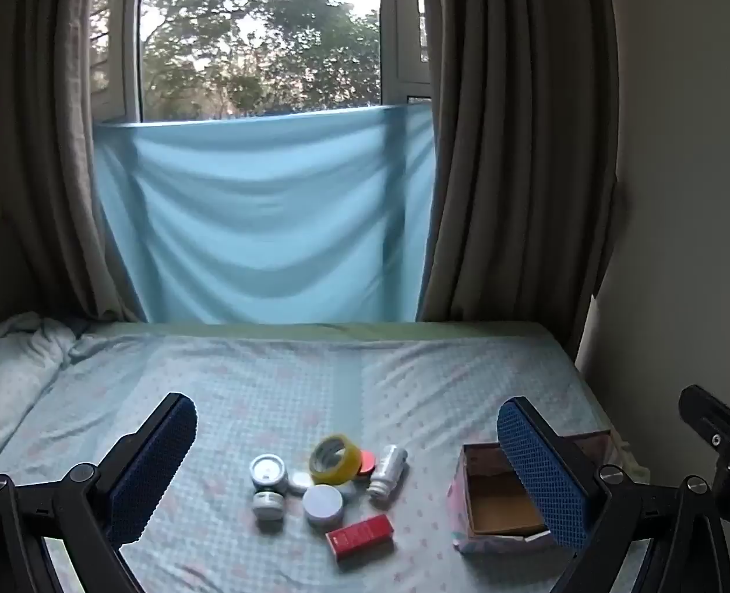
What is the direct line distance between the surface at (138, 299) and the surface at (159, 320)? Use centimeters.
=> 12.7 cm
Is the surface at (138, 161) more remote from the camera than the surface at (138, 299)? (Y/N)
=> N
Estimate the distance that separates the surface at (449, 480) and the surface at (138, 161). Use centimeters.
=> 132.4 cm
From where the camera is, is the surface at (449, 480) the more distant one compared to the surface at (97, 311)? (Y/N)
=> N
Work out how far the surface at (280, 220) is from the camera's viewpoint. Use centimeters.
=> 114.9 cm
